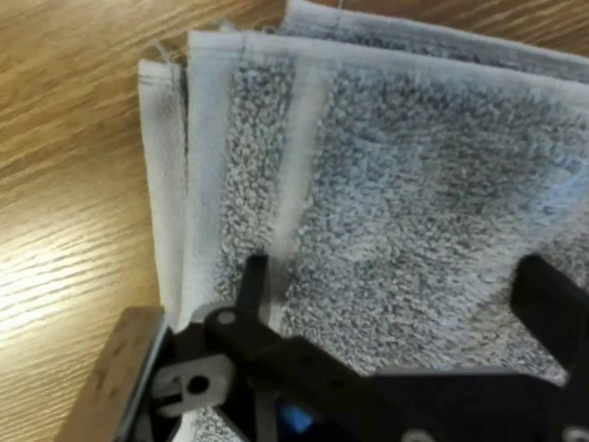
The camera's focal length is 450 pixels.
How far is the spot at 62,142 from the spot at 449,321? (in mm)

145

Is it the spot at 62,142 or the spot at 462,85 that's closer to the camera?

spot at 462,85

I'm trying to figure out if the spot at 67,31 or the spot at 449,321 is closer to the camera. Which?

spot at 67,31

Quick one: depth of the spot at 132,274? (in mm)

174

depth from camera for the spot at 437,184
(in mm)

139

Tell me the distance from the camera to the spot at 402,190. (in mm)

140

Estimate the true distance between the spot at 132,274 and the spot at 67,31. (in mm)

85

